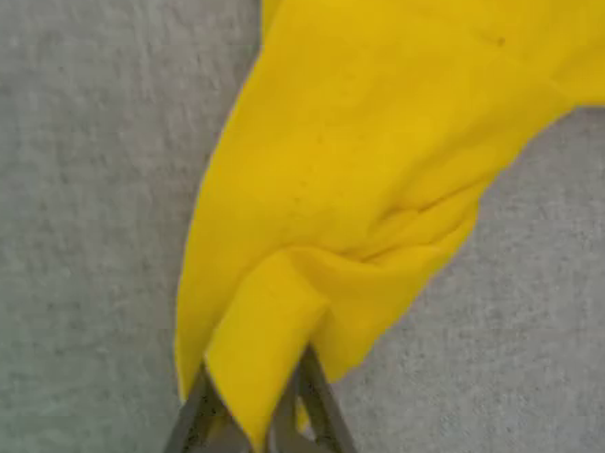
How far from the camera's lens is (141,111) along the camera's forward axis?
0.098m

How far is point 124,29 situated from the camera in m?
0.097

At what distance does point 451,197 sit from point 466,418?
4.7 centimetres

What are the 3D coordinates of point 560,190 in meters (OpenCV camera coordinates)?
(0.059, -0.008, 0.156)

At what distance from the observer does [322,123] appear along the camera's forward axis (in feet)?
0.356

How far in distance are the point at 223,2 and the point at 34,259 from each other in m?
0.050

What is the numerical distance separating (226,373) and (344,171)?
0.039 m

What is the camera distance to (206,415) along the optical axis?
86 millimetres

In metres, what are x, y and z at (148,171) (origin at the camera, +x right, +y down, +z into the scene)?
(-0.022, -0.008, 0.098)

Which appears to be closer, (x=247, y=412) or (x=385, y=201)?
(x=247, y=412)

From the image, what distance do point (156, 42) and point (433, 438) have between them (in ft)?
0.291

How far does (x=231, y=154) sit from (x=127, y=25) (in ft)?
0.076

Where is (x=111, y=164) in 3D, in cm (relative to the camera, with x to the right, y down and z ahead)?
(-2.7, -0.9, 9.5)

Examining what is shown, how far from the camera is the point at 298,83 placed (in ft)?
0.351

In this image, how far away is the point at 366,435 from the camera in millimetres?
120

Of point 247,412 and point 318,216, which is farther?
point 318,216

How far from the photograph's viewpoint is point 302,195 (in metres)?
0.105

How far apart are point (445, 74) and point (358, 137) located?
2.2 cm

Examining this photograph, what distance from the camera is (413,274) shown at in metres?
0.115

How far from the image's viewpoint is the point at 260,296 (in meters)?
0.095
